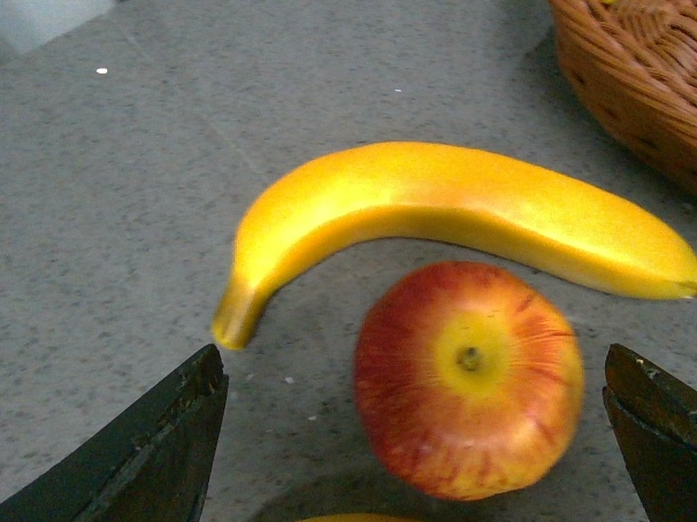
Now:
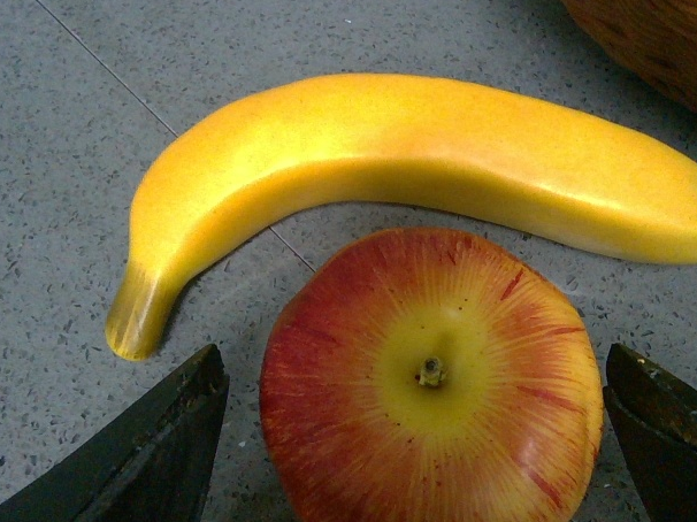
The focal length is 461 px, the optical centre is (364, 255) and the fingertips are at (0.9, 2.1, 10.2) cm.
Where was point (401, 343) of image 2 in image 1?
[452, 336]
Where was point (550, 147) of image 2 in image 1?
[555, 206]
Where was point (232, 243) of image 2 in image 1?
[307, 264]
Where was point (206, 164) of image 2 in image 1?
[298, 203]
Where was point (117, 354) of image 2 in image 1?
[221, 344]
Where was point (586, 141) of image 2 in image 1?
[582, 204]
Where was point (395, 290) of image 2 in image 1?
[447, 302]
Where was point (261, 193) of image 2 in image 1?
[337, 227]
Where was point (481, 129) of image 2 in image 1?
[504, 190]
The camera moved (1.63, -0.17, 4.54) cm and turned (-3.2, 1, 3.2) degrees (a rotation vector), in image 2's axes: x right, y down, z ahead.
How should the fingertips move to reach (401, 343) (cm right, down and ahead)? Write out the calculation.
In image 1: (452, 336)
Lens distortion: small
Without the rotation = (452, 336) rotated by (3.2, -1, -3.2) degrees = (447, 305)
Disparity in x = 447 - 401 = 46 px
Pixels from centre = 447 - 364 = 83 px
Depth = (focal length × move right - pixels from centre × move ahead) / disparity = (461 × 1.63 - 83 × 4.54) / 46 = (751.43 - 376.82) / 46 = 374.61 / 46 = 8.1 cm
Right of the camera = (x - centre x) × depth / focal length = (401 - 364) × 8.1 / 461 = 0.7 cm
Down from the camera = (y - centre y) × depth / focal length = (343 - 255) × 8.1 / 461 = 1.5 cm
Offset = (right, down, depth) - fingertips = (0.7, 1.5, 8.1) - (0.9, 2.1, 10.2) = (-0.2, -0.6, -2.1) cm
If I closed now, would that point be between the fingertips? maybe
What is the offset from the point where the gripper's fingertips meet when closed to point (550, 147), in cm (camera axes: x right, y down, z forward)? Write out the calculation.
In image 1: (555, 206)
Lens distortion: small
Without the rotation = (555, 206) rotated by (3.2, -1, -3.2) degrees = (543, 170)
Disparity in y = 170 - 147 = 23 px
Pixels from centre = 170 - 255 = -85 px
Depth = (focal length × move down - pixels from centre × move ahead) / disparity = (461 × (-0.17) - (-85) × 4.54) / 23 = (-78.37 - (-385.9)) / 23 = 307.53 / 23 = 13.4 cm
Right of the camera = (x - centre x) × depth / focal length = (550 - 364) × 13.4 / 461 = 5.4 cm
Down from the camera = (y - centre y) × depth / focal length = (147 - 255) × 13.4 / 461 = -3.1 cm
Offset = (right, down, depth) - fingertips = (5.4, -3.1, 13.4) - (0.9, 2.1, 10.2) = (4.5, -5.2, 3.2) cm
If I closed now, would that point be between the fingertips? no
